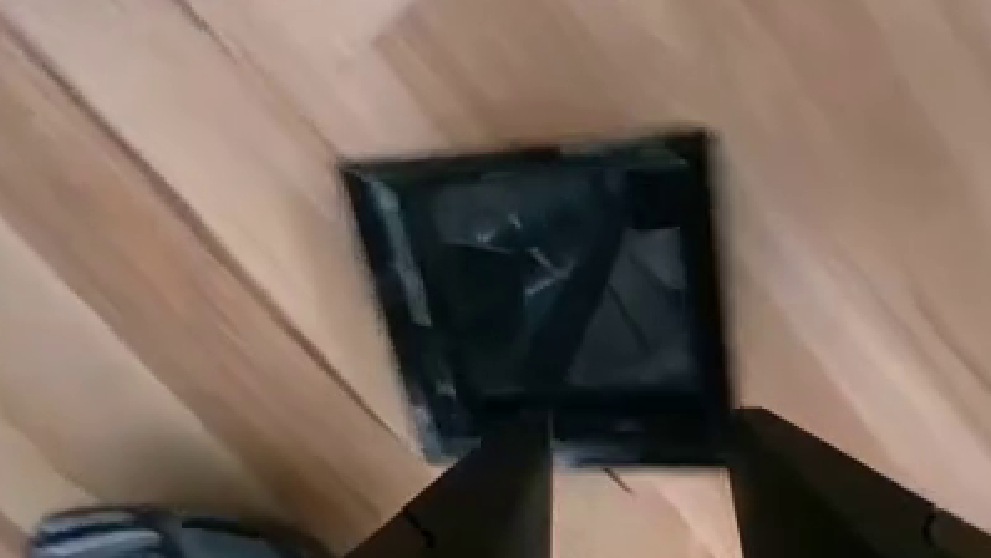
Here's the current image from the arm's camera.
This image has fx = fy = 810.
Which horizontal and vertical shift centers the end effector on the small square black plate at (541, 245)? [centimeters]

left by 1.7, up by 1.3

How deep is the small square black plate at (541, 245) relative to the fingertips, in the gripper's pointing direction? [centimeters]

4.8

